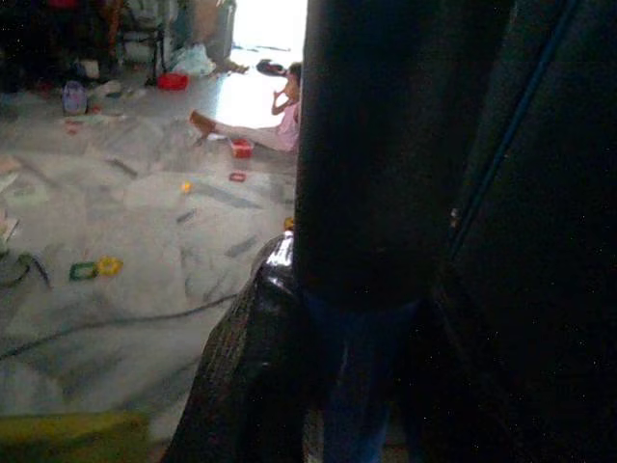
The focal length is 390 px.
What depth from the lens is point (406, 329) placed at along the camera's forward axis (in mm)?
68

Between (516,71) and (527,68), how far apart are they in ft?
0.05

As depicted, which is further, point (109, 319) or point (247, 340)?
point (109, 319)

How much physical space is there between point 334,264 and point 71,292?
1285 millimetres

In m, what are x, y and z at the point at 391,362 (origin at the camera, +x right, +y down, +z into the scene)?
(0.015, 0.025, 0.072)

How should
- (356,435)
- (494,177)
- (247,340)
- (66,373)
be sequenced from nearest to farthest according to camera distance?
(247,340), (356,435), (494,177), (66,373)

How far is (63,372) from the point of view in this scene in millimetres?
925

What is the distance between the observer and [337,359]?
0.07 meters

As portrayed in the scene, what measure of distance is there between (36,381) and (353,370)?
1090mm

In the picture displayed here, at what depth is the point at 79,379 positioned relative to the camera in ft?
3.00

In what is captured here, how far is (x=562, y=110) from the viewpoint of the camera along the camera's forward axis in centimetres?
54.2

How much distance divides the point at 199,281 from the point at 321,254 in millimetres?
1254

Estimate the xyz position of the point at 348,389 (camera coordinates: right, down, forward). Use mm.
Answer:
(7, 30, 73)

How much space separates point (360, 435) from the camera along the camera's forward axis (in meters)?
0.08

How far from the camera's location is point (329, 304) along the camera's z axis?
0.07m

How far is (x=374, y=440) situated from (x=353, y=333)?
3.3 centimetres

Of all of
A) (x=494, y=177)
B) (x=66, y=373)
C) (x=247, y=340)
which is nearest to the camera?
(x=247, y=340)

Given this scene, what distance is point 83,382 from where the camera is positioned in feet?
3.00

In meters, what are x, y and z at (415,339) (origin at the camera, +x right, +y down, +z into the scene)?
(0.019, 0.020, 0.069)

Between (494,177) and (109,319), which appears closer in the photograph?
(494,177)

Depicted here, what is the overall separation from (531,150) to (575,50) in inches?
5.36

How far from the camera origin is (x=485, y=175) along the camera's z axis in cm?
61.8

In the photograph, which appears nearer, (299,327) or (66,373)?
(299,327)
